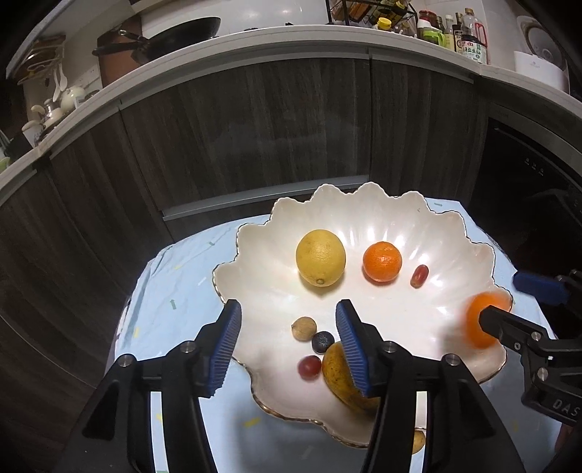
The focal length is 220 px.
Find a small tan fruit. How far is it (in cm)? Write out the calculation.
Pixel: (303, 328)
Opposite edges: (295, 339), (312, 318)
Span in pixels = sqrt((312 - 295)^2 + (339 - 318)^2) = 27 px
Actual span ≈ 2.4 cm
Depth = focal length * actual span / span in pixels = 220 * 2.4 / 27 = 19.6 cm
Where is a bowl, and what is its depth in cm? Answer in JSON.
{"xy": [454, 233], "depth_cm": 21.1}
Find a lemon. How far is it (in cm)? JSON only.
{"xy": [320, 257], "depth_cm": 21.4}
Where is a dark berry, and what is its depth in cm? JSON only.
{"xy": [322, 341], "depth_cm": 18.6}
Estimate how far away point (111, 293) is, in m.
0.677
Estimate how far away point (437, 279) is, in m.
0.220
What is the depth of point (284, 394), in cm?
13.1
